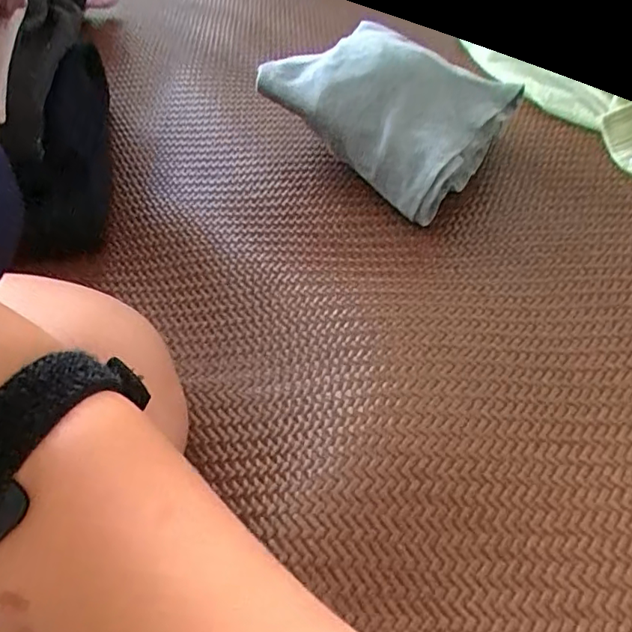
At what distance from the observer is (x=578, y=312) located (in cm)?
35.0

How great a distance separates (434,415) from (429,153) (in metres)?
0.193

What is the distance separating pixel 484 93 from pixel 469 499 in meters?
0.310

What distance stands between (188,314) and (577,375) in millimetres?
240

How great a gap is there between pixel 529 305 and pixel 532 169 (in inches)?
5.97

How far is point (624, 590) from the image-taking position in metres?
0.247

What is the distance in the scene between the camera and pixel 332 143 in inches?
18.13

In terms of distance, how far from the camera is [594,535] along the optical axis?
0.859ft

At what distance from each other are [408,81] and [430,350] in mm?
196

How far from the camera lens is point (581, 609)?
242 mm

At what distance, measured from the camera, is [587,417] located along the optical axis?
0.303m

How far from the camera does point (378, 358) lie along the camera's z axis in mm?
319

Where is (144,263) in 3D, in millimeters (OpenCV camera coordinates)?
(-121, -36, 394)

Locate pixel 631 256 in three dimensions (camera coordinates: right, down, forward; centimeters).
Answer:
(21.3, -4.0, 38.0)

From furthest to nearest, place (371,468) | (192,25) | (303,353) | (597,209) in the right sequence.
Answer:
(192,25)
(597,209)
(303,353)
(371,468)

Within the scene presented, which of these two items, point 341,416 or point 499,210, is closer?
point 341,416

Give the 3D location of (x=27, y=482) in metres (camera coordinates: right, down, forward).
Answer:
(-0.079, 0.045, 0.153)

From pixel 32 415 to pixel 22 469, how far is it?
1.6 cm

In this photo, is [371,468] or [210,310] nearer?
[371,468]

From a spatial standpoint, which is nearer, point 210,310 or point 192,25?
point 210,310

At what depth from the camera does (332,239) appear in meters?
0.408

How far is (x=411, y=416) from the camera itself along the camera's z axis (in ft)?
0.959

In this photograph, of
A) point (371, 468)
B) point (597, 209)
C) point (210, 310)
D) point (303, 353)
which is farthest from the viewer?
point (597, 209)
